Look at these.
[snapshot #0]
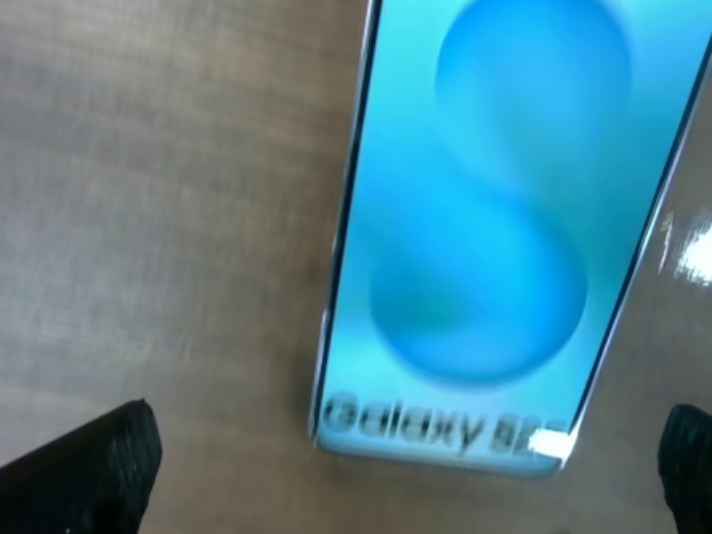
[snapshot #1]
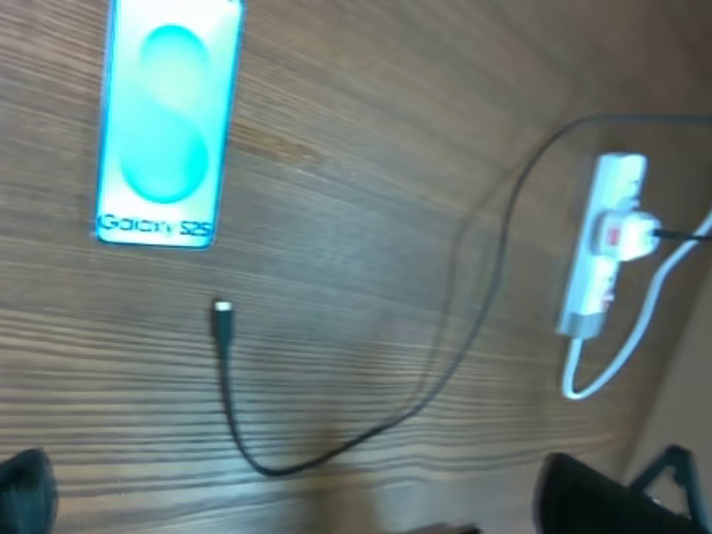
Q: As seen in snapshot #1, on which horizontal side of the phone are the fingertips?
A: right
